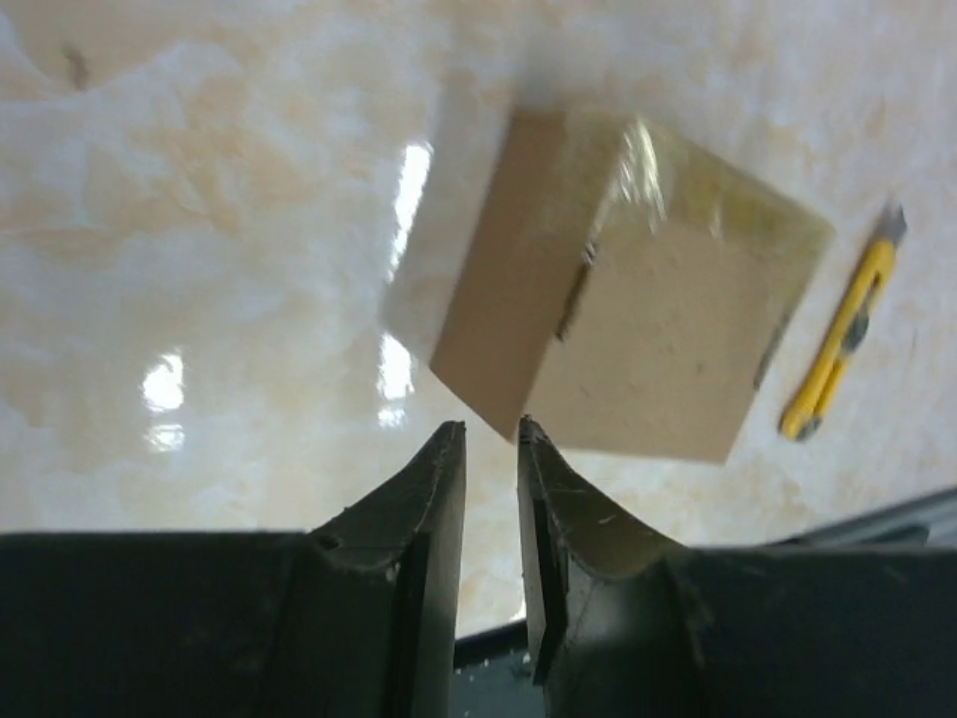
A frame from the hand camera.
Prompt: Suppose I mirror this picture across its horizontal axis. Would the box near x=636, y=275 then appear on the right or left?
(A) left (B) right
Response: (B) right

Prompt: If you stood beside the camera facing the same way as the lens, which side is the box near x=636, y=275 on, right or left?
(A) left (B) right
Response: (B) right

